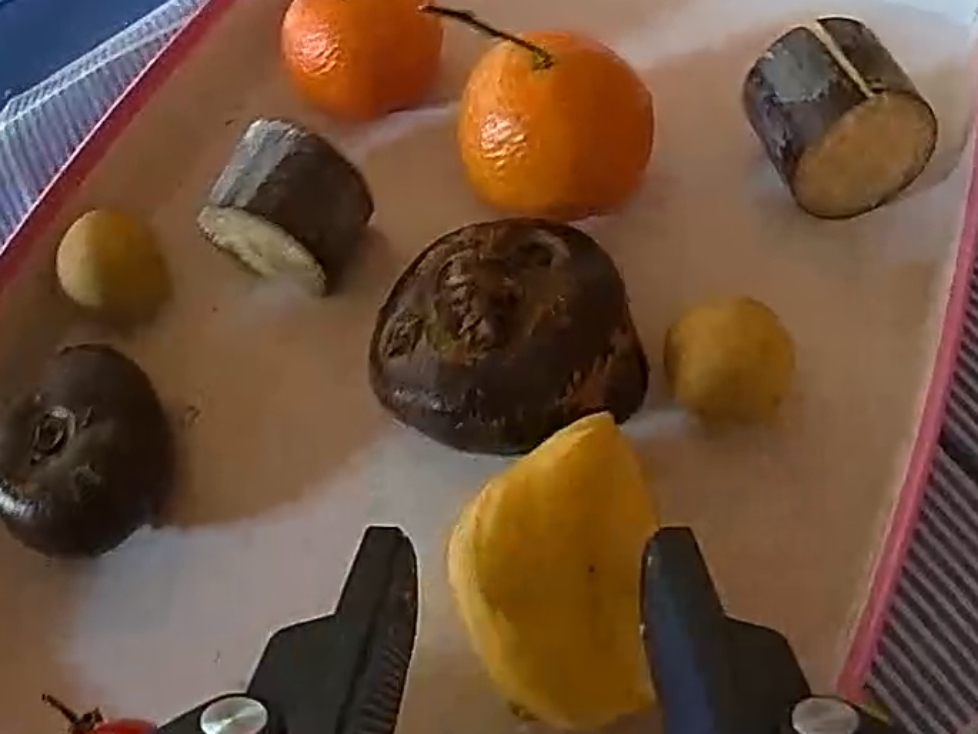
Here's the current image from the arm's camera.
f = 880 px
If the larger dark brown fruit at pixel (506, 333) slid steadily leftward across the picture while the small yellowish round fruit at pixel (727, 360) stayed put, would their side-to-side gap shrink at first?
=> no
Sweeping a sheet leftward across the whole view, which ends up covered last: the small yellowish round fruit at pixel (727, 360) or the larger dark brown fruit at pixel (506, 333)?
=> the larger dark brown fruit
